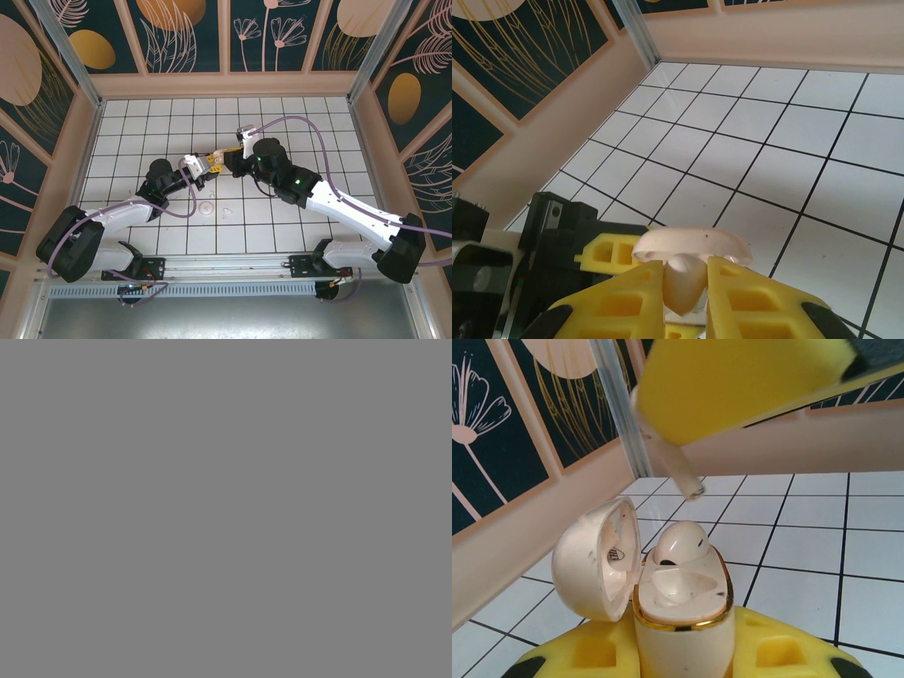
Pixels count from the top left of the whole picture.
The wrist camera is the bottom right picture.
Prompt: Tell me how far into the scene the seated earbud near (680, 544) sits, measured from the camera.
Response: 8.4 centimetres

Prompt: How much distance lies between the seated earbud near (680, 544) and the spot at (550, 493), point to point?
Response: 63.5 centimetres

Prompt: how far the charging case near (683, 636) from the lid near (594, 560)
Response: 2.2 centimetres

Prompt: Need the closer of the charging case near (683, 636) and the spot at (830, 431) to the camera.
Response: the charging case near (683, 636)

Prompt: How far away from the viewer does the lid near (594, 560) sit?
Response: 5.9 centimetres

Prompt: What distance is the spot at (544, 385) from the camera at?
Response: 64.1 centimetres

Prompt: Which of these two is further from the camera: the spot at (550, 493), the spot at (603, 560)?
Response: the spot at (550, 493)

